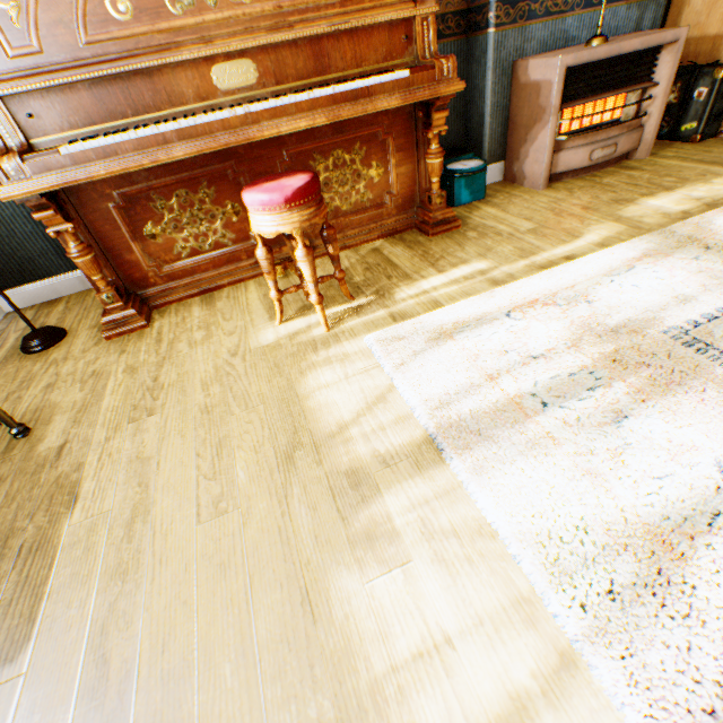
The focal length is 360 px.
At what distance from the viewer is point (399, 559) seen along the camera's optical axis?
3.45ft

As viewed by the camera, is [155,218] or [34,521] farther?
[155,218]

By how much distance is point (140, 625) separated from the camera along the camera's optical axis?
103 cm

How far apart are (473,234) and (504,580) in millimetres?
2325

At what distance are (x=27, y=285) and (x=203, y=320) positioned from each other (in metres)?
1.81

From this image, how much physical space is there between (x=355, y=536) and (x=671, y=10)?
5360mm

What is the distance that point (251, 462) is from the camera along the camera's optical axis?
1.40 metres

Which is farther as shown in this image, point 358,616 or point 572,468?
point 572,468

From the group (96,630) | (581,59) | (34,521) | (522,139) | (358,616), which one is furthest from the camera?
(522,139)

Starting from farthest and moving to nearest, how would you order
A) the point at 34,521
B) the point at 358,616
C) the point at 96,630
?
the point at 34,521 > the point at 96,630 > the point at 358,616

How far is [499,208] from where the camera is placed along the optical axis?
2.97 m

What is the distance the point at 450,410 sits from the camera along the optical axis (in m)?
1.39

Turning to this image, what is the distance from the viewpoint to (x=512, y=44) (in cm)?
288

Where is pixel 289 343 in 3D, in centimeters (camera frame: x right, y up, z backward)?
(-39, 10, -197)

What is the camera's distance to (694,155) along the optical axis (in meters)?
3.19

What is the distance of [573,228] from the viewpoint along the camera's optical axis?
8.13 ft

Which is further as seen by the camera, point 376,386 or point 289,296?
point 289,296

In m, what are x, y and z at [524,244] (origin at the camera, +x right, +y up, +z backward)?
(1.09, 0.78, -2.42)

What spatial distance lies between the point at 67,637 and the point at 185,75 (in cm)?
246

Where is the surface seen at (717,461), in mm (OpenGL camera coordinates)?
(1059, -297, -1074)

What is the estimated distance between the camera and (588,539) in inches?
38.3

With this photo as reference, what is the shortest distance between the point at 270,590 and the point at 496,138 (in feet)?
12.4

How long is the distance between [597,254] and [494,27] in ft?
6.83
